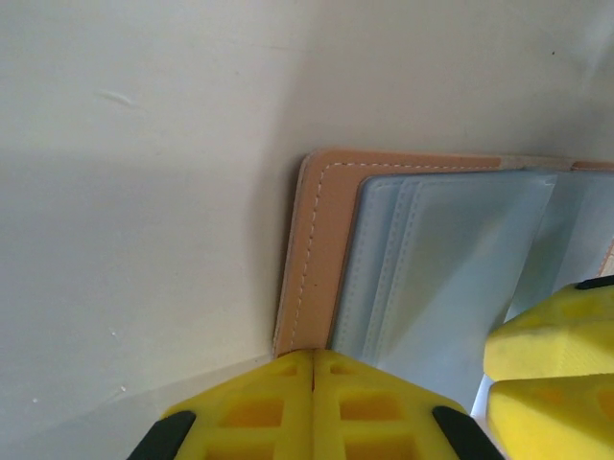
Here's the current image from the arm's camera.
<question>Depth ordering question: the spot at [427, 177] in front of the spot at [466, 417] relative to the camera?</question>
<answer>nope</answer>
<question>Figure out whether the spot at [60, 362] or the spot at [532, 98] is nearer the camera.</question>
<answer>Going with the spot at [60, 362].</answer>
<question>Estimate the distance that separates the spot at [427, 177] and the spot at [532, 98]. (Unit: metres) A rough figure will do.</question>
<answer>approx 0.05 meters</answer>
